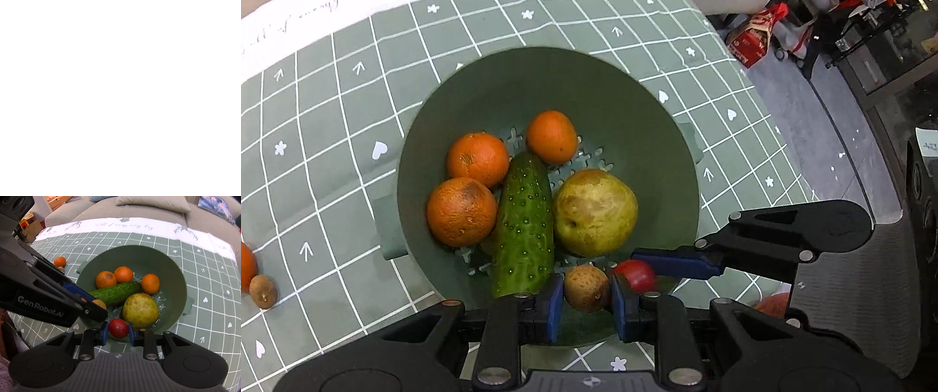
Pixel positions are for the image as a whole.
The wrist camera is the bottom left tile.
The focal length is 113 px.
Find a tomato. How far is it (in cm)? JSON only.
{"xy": [118, 328], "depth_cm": 13.8}
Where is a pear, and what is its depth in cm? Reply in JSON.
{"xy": [140, 310], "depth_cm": 18.1}
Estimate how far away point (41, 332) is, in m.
0.252
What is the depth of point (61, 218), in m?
0.600
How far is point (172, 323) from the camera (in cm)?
14.7
